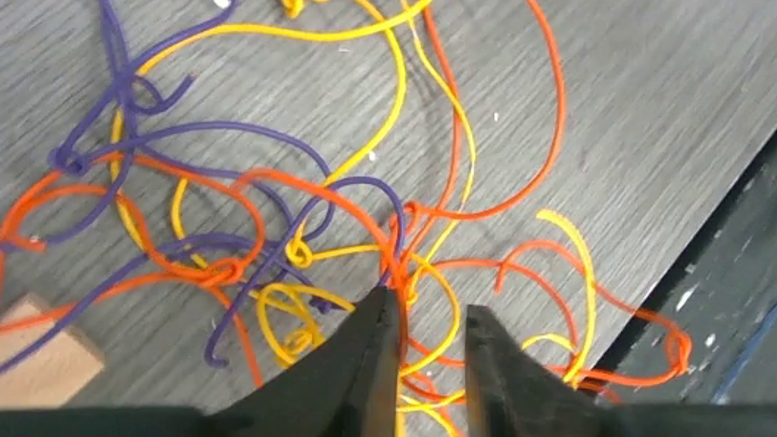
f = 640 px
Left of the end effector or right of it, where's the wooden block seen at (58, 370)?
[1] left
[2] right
1
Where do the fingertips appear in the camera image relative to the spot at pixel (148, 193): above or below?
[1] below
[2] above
1
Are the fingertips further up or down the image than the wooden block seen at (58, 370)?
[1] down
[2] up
2
